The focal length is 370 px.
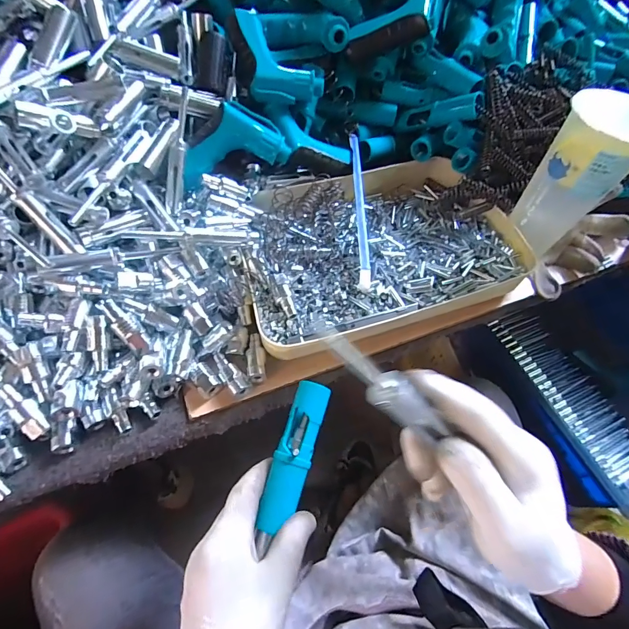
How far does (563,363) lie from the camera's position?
0.709 meters

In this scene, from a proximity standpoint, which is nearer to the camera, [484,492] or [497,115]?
[484,492]

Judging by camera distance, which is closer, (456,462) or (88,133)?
(456,462)

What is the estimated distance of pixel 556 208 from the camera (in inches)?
15.59

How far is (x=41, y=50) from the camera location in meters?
0.369

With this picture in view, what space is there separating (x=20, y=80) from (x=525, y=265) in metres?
0.557

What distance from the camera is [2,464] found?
0.330m

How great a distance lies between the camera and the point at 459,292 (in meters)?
0.405

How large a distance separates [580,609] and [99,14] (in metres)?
0.704

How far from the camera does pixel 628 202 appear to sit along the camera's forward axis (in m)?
0.524

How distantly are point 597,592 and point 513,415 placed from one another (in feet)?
1.059

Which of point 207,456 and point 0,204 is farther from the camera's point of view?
point 207,456

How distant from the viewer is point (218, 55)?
1.406ft

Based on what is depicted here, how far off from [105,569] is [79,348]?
0.256 meters

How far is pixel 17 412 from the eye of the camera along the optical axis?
0.322m

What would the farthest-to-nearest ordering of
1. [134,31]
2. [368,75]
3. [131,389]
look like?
[368,75], [134,31], [131,389]

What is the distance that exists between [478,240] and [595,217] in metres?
0.149

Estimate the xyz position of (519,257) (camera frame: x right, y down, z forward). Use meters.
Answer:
(0.242, -0.067, 0.436)

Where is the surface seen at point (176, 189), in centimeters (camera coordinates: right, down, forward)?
(-14.8, -13.3, 39.4)

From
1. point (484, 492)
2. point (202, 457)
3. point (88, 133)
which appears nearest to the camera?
point (484, 492)

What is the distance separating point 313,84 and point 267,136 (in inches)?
3.82

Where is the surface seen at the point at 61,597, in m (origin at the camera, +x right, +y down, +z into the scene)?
(-0.264, 0.296, 0.386)

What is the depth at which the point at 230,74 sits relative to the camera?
45.6 cm
